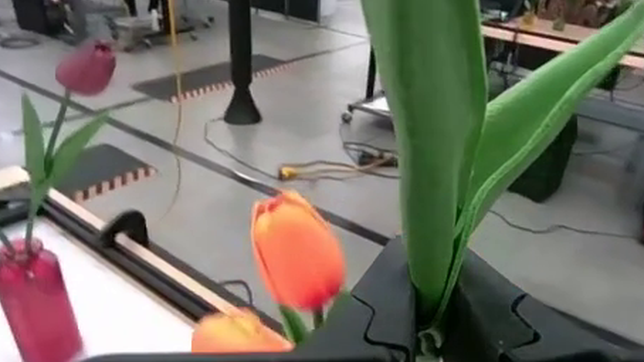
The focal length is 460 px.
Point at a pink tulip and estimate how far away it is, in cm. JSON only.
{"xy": [84, 71], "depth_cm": 35.3}
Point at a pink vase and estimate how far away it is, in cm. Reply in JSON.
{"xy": [27, 280], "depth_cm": 41.8}
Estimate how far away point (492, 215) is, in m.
2.51
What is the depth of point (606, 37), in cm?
11.1
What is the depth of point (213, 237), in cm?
218.7
